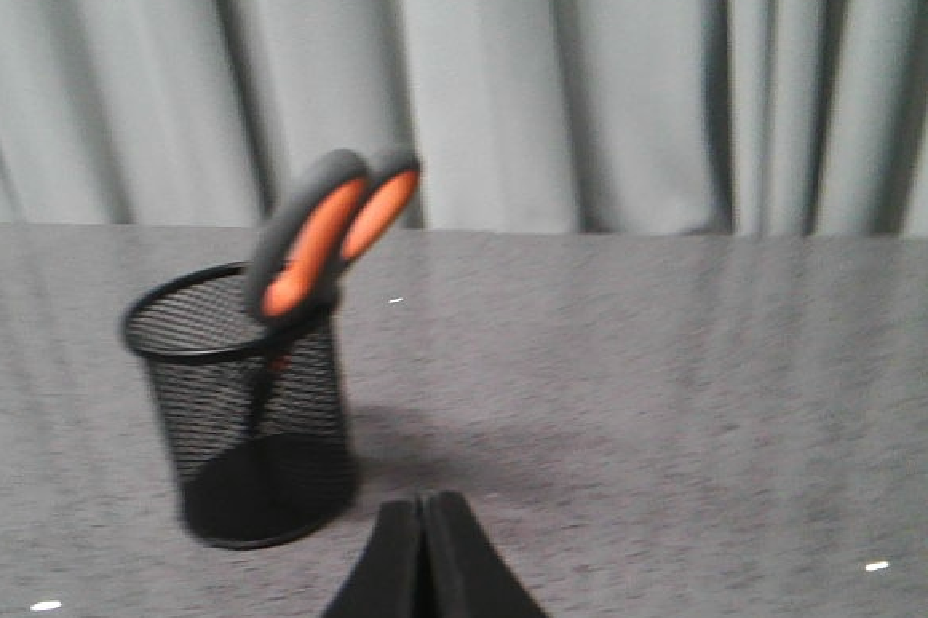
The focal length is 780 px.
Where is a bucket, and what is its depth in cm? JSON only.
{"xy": [245, 406], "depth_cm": 29.4}
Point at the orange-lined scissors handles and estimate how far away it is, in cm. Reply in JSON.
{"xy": [329, 233], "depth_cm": 25.9}
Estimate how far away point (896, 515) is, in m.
0.312
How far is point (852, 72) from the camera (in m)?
0.538
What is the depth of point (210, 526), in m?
0.327
